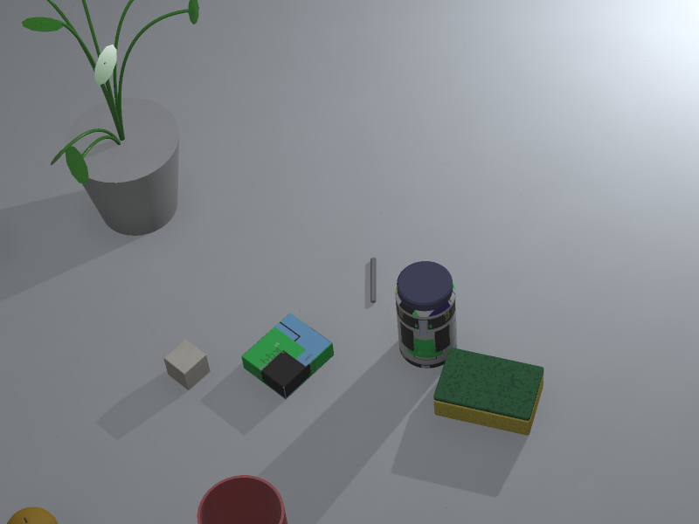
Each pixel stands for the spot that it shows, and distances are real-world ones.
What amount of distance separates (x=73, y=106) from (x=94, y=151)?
0.248 metres

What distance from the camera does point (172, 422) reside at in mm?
1918

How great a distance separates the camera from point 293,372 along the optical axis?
6.292ft

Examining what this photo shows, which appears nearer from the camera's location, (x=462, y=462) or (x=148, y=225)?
(x=462, y=462)

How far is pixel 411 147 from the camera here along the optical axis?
2.157 meters

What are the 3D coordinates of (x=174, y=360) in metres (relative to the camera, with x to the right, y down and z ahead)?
(-0.205, 0.115, 1.928)

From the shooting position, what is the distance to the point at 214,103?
2230 millimetres

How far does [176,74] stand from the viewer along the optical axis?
2269mm

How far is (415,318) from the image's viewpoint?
1858mm

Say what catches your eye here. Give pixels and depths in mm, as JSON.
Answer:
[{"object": "box", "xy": [287, 355], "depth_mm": 1933}]

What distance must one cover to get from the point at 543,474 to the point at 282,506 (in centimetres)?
31.6

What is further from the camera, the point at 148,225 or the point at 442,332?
the point at 148,225

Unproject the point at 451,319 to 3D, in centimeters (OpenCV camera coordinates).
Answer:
(11.6, 6.5, 188.1)

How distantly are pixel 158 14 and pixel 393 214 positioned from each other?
1.671 feet

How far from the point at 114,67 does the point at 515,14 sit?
0.661 metres

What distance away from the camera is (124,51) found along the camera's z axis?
7.562ft

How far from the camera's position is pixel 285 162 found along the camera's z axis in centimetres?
215.5
